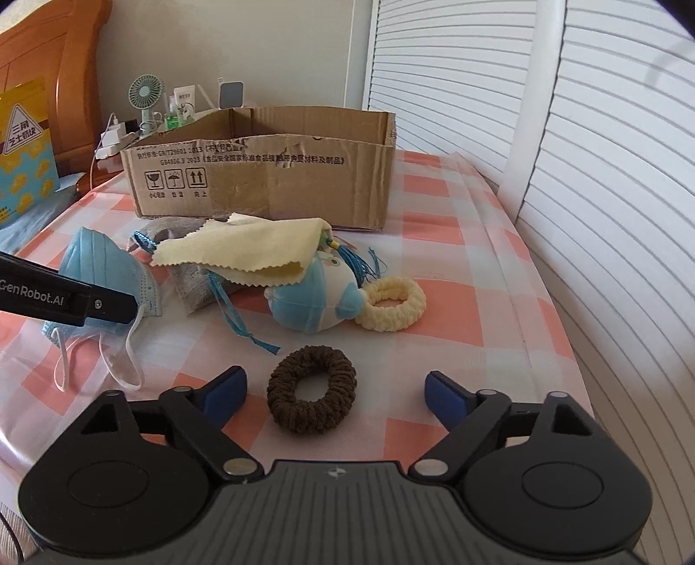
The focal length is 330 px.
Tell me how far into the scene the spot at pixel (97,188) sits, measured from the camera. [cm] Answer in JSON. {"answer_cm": 34.2}
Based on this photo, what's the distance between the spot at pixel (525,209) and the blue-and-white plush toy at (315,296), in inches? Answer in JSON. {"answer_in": 13.4}
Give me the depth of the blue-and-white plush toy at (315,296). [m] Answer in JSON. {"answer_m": 0.156}
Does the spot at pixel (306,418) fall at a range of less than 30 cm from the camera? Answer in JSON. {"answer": true}
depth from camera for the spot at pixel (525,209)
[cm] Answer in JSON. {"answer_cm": 35.6}
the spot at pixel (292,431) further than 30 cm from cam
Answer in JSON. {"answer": false}
